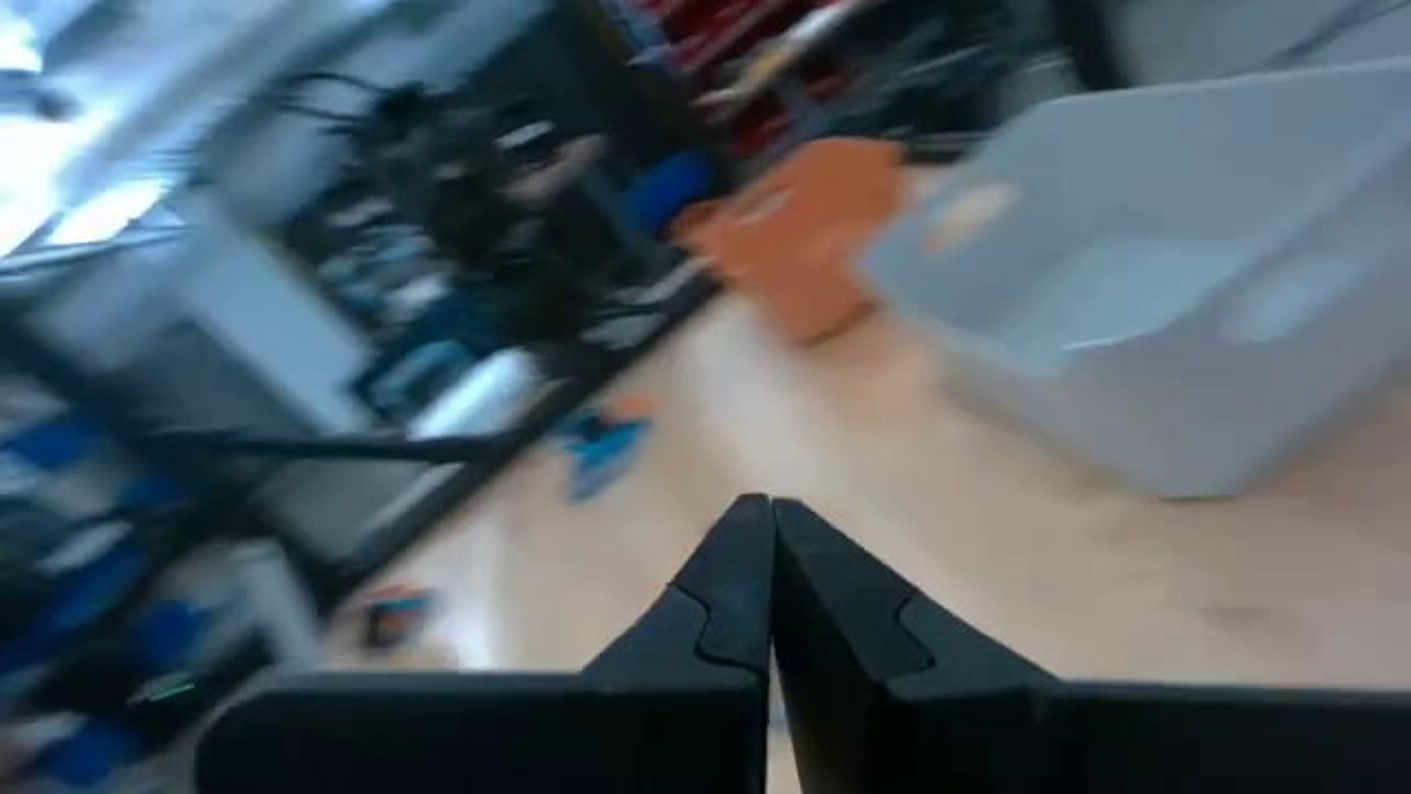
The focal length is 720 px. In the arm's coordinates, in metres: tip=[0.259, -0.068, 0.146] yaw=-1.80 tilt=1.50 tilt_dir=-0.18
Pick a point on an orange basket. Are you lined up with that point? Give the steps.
Orange basket: pixel (796, 252)
Where the gripper would land, going straight down: below the picture
Error right in the picture ~ 0.005 m
Error up in the picture ~ 0.377 m
Picture right, in the arm's axes = (cos(yaw), sin(yaw)) = (cos(-1.80), sin(-1.80)) = (-0.227, -0.974)
Picture up, in the arm's axes = (-sin(yaw), cos(yaw)) = (0.974, -0.227)
Move = error right * picture right + error up * picture up = 0.005 * (-0.227, -0.974) + 0.377 * (0.974, -0.227) = (0.366, -0.090) m
New position = tip + move = (0.259, -0.068) + (0.366, -0.090) = (0.625, -0.158) m
Distance to move = sqrt(0.366**2 + (-0.090)**2) = 0.377 m
Lined up (within 0.02 m)? 0.377 >= 0.02, so no
